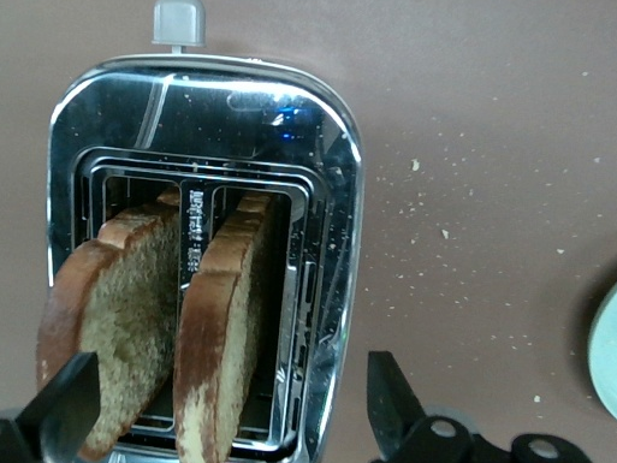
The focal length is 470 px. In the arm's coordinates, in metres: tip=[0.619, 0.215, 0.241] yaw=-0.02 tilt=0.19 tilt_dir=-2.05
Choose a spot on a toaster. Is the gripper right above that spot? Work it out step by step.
Toaster: at (209, 126)
Going straight down, the gripper lands at: (249, 299)
Error right in the picture ≈ -0.018 m
Error up in the picture ≈ 0.076 m
Picture right, in the arm's axes = (cos(yaw), sin(yaw)) = (cos(-0.02), sin(-0.02)) = (1.000, -0.020)
Picture up, in the arm's axes = (-sin(yaw), cos(yaw)) = (0.020, 1.000)
Move = error right × picture right + error up × picture up = -0.018 × (1.000, -0.020) + 0.076 × (0.020, 1.000) = (-0.016, 0.076) m
Target = tip + move = (0.619, 0.215) + (-0.016, 0.076) = (0.603, 0.291) m
Distance to move = √((-0.016)² + 0.076²) = 0.078 m
Lined up (within 0.02 m)? 0.078 ≥ 0.02, so no
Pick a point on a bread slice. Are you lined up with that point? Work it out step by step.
Bread slice: at (111, 307)
Going straight down, the gripper lands at: (249, 299)
Error right in the picture ≈ -0.060 m
Error up in the picture ≈ 0.000 m
Picture right, in the arm's axes = (cos(yaw), sin(yaw)) = (cos(-0.02), sin(-0.02)) = (1.000, -0.020)
Picture up, in the arm's axes = (-sin(yaw), cos(yaw)) = (0.020, 1.000)
Move = error right × picture right + error up × picture up = -0.060 × (1.000, -0.020) + 0.000 × (0.020, 1.000) = (-0.060, 0.001) m
Target = tip + move = (0.619, 0.215) + (-0.060, 0.001) = (0.559, 0.216) m
Distance to move = √((-0.060)² + 0.001²) = 0.060 m
Lined up (within 0.02 m)? 0.060 ≥ 0.02, so no
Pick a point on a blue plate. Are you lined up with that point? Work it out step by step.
Blue plate: at (616, 343)
Going straight down, the gripper lands at: (249, 299)
Error right in the picture ≈ 0.292 m
Error up in the picture ≈ -0.136 m
Picture right, in the arm's axes = (cos(yaw), sin(yaw)) = (cos(-0.02), sin(-0.02)) = (1.000, -0.020)
Picture up, in the arm's axes = (-sin(yaw), cos(yaw)) = (0.020, 1.000)
Move = error right × picture right + error up × picture up = 0.292 × (1.000, -0.020) + (-0.136) × (0.020, 1.000) = (0.289, -0.142) m
Target = tip + move = (0.619, 0.215) + (0.289, -0.142) = (0.908, 0.073) m
Distance to move = √(0.289² + (-0.142)²) = 0.322 m
Lined up (within 0.02 m)? 0.322 ≥ 0.02, so no
